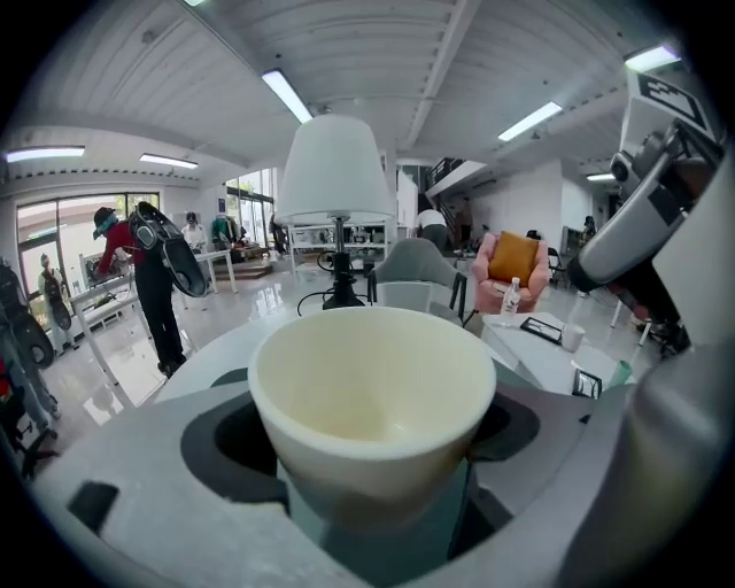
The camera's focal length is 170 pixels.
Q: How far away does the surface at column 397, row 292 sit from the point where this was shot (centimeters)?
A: I'd say 27 cm.
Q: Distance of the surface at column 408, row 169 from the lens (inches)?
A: 186 in, roughly.
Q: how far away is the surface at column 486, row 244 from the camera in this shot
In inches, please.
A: Maybe 58 in.
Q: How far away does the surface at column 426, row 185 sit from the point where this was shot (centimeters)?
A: Somewhere near 512 cm.
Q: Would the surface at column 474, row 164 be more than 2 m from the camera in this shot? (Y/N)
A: Y.
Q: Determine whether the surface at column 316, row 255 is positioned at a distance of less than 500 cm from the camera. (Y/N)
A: Y.
